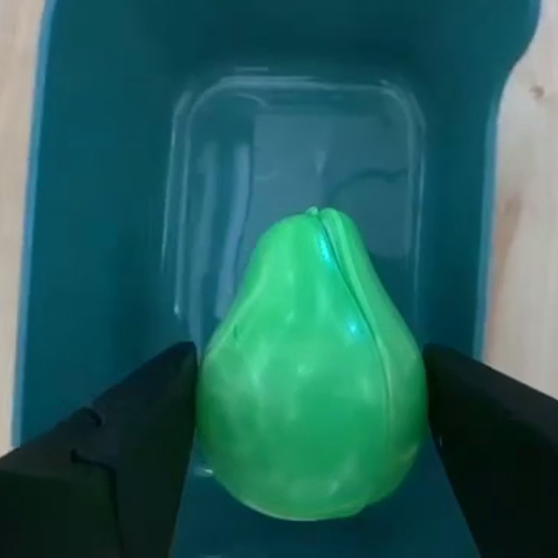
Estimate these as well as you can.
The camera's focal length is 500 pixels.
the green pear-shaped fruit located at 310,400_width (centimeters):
4
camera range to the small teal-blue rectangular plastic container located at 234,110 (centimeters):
16
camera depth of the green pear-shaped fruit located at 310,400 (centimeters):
9
